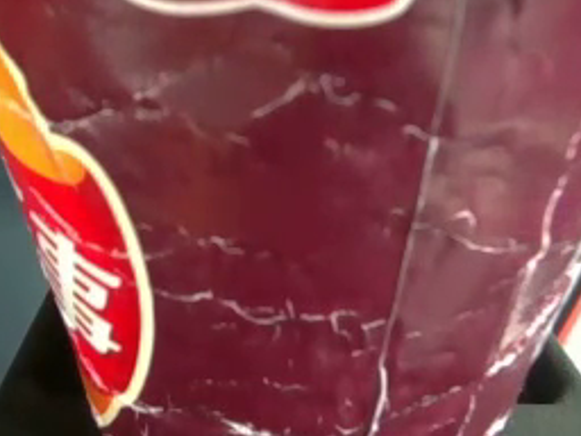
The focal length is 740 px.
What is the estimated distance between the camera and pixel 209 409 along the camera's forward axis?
2.36 inches

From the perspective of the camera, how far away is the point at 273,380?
0.058m

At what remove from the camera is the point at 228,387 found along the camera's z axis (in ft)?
0.191

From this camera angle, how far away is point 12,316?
307 mm
